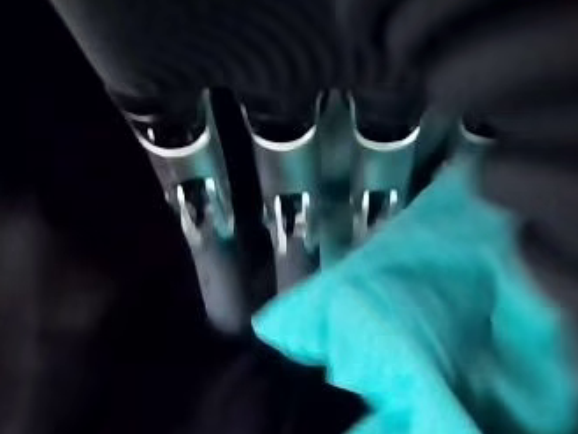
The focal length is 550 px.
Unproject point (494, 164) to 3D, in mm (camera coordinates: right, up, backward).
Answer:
(26, 7, -68)

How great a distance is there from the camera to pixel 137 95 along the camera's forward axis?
3.63 inches

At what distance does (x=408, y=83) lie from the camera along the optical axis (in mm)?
72

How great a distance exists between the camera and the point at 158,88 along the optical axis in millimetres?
87

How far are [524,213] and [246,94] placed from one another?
0.147 feet

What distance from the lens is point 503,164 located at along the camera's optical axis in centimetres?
6.7

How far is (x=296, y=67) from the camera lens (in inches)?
3.01

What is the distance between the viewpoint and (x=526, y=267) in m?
0.074

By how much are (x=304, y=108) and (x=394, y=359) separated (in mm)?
47

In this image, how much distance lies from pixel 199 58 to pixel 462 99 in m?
0.036

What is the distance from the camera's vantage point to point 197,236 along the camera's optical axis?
133 millimetres

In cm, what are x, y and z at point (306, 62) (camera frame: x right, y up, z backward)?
(0.3, 1.9, -7.5)

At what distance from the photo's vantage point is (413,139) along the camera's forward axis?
10.6cm

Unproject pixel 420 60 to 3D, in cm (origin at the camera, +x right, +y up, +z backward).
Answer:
(1.5, 1.8, -6.6)

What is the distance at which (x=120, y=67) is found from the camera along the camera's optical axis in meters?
0.082
